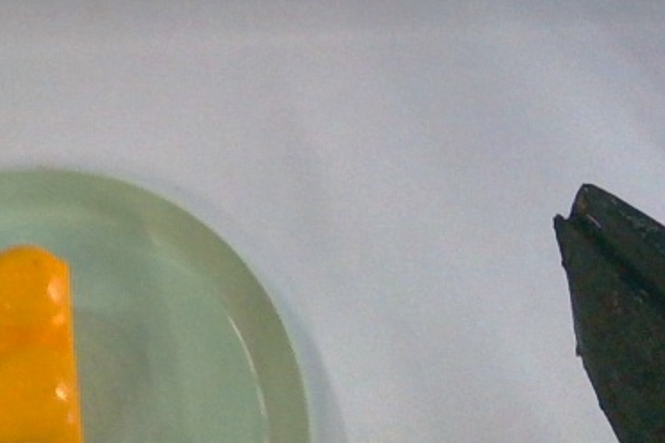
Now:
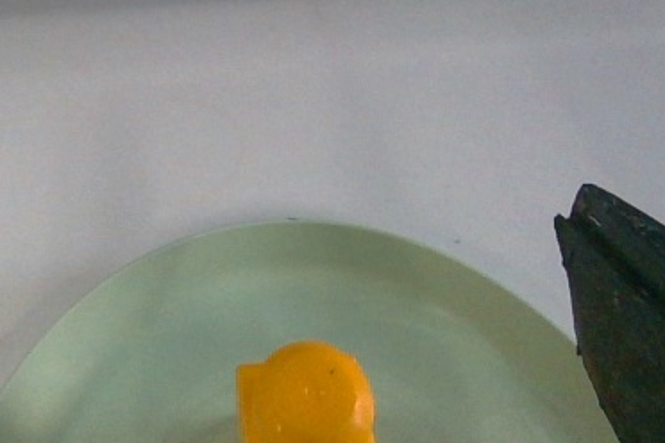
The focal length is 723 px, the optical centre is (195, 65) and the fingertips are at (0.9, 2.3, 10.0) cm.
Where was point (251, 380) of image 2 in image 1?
out of view
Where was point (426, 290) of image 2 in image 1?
[142, 222]
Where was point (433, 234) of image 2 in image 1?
[161, 183]
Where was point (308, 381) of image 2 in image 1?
[18, 269]
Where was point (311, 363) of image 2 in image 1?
[22, 257]
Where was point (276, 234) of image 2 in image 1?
[26, 180]
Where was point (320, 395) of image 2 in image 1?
[25, 278]
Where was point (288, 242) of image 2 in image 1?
[35, 185]
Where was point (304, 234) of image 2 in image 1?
[48, 180]
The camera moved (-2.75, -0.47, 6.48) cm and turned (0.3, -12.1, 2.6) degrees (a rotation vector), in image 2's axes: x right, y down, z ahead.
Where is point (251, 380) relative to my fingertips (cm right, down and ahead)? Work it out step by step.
Same point in image 1: out of view, so can't triangulate
Estimated depth ≈ 16.0 cm
Right of the camera = (x - centre x) * depth / focal length = (251 - 195) * 16.0 / 723 = 1.2 cm
Down from the camera = (y - centre y) * depth / focal length = (380 - 65) * 16.0 / 723 = 7.0 cm
Offset = (right, down, depth) - fingertips = (1.2, 7.0, 16.0) - (0.9, 2.3, 10.0) = (0.3, 4.7, 6.0) cm
Is that point where the fingertips would close? no
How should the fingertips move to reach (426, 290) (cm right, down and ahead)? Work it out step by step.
Same point in image 1: (142, 222)
Lens distortion: small
With the camera's turn undone = (142, 222) rotated by (-0.3, 12.1, -2.6) degrees = (303, 226)
Disparity in x = 303 - 426 = -123 px
Pixels from centre = 303 - 195 = 108 px
Depth = (focal length * move right - pixels from centre * move ahead) / disparity = (723 * (-2.75) - 108 * 6.48) / (-123) = (-1988.25 - 699.84) / (-123) = -2688.09 / (-123) = 21.9 cm
Right of the camera = (x - centre x) * depth / focal length = (426 - 195) * 21.9 / 723 = 7.0 cm
Down from the camera = (y - centre y) * depth / focal length = (290 - 65) * 21.9 / 723 = 6.8 cm
Offset = (right, down, depth) - fingertips = (7.0, 6.8, 21.9) - (0.9, 2.3, 10.0) = (6.1, 4.5, 11.9) cm
Is that point where the fingertips would close? no
